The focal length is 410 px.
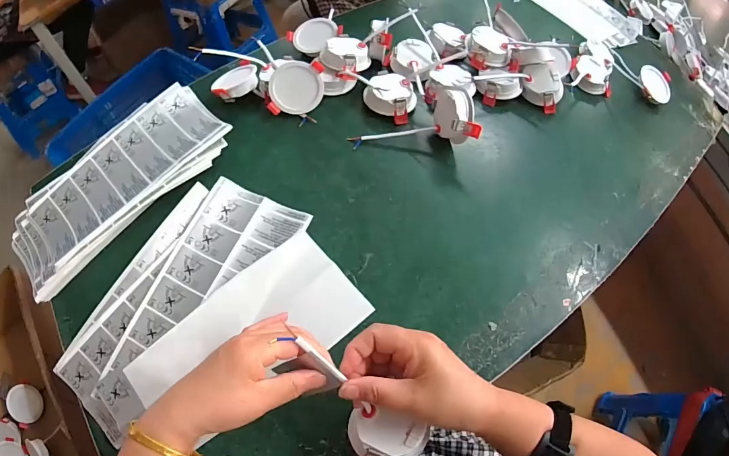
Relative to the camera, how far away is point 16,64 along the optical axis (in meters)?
1.193

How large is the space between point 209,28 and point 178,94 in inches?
40.70

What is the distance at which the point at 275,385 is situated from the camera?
0.924 ft

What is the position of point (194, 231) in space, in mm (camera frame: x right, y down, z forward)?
(-197, 2, 454)

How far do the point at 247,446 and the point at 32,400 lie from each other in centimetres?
48.3

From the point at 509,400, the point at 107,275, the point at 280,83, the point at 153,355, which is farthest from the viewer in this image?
the point at 280,83

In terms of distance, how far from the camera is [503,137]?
54.8 centimetres

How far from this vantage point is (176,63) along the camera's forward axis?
125.5 centimetres

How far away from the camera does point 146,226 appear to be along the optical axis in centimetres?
44.9

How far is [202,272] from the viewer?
438 millimetres

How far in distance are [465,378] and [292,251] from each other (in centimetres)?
23.6

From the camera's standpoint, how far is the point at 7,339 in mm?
544

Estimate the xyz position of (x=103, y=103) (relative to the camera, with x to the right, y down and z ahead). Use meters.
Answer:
(-0.905, -0.474, 1.216)

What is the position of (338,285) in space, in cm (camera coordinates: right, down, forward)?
(-2.7, 6.0, 43.3)

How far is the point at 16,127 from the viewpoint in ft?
4.947

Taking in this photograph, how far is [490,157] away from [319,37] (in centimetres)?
31.6

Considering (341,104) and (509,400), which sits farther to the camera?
(341,104)

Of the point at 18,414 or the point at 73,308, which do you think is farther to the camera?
the point at 18,414

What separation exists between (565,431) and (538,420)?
0.099 feet

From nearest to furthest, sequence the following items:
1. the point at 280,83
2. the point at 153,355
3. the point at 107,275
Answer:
the point at 153,355
the point at 107,275
the point at 280,83

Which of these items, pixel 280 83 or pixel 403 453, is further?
pixel 280 83

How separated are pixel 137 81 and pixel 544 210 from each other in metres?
1.339

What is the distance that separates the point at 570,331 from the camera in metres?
0.978
